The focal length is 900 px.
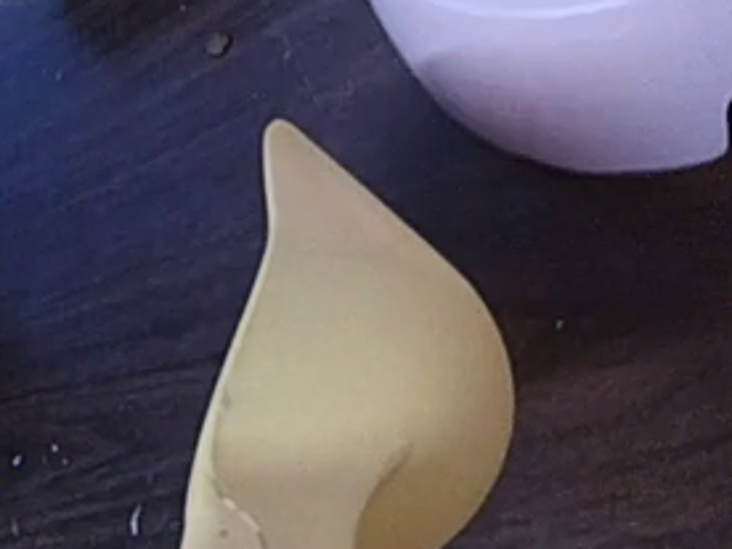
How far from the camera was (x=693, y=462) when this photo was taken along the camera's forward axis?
186 mm

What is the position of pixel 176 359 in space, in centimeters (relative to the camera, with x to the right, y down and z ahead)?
(-5.8, 2.6, 27.3)

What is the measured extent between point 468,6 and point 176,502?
0.16 metres

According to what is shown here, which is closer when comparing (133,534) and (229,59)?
(133,534)

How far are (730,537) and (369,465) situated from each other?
0.10 metres

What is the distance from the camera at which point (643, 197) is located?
0.685 ft

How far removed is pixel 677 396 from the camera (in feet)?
0.63

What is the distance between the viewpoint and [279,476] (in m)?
0.11

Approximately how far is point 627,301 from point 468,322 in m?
0.09

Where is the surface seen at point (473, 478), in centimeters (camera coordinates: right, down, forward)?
(1.6, 3.0, 13.1)

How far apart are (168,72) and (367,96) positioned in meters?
0.09

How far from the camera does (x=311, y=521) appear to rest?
10.5 centimetres

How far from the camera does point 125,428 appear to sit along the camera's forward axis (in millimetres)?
278

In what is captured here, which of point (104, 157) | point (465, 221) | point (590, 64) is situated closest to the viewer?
point (590, 64)

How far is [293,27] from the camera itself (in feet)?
0.94

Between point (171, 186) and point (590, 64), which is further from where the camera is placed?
point (171, 186)

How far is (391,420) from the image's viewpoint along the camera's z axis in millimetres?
119

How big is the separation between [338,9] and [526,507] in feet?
0.53

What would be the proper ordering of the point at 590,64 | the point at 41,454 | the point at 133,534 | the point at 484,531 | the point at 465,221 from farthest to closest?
the point at 41,454 → the point at 133,534 → the point at 465,221 → the point at 484,531 → the point at 590,64

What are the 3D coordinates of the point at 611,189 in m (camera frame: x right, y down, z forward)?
(0.060, -0.020, 0.214)

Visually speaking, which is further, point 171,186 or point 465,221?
point 171,186

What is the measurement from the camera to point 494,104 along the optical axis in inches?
8.33

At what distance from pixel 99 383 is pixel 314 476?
198mm
